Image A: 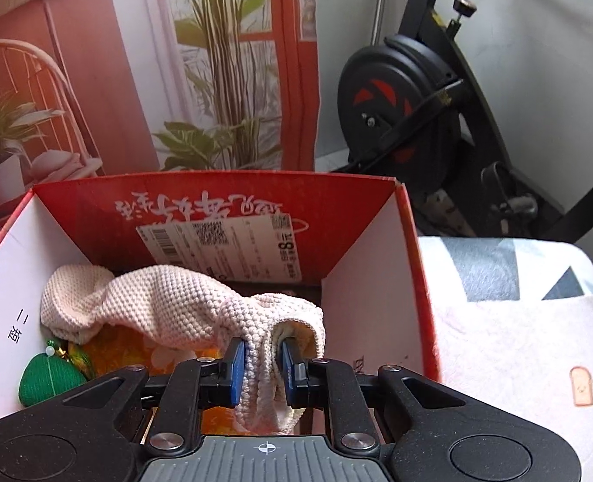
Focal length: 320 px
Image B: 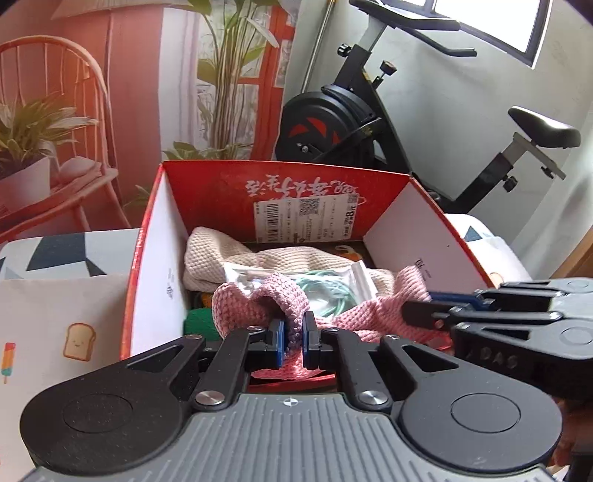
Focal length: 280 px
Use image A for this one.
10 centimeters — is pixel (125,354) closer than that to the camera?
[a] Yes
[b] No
b
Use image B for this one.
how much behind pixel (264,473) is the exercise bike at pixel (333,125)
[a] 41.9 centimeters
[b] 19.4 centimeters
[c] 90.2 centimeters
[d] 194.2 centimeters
c
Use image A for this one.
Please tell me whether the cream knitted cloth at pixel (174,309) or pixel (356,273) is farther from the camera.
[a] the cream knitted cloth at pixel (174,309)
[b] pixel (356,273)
b
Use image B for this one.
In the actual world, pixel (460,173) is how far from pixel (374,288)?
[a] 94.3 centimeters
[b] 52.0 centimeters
a
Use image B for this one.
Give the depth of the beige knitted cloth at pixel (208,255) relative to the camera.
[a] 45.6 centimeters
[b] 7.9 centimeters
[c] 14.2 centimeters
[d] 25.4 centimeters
d
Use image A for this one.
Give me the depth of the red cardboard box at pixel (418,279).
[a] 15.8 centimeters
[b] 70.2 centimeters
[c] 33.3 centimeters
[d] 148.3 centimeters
a
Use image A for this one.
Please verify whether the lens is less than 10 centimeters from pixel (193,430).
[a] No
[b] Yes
b
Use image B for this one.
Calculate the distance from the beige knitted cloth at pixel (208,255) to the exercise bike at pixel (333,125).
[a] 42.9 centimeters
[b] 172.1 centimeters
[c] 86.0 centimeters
c
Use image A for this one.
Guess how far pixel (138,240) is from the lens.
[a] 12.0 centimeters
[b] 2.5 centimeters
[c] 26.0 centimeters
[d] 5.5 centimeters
c
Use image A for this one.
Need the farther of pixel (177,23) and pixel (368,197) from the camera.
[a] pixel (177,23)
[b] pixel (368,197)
a
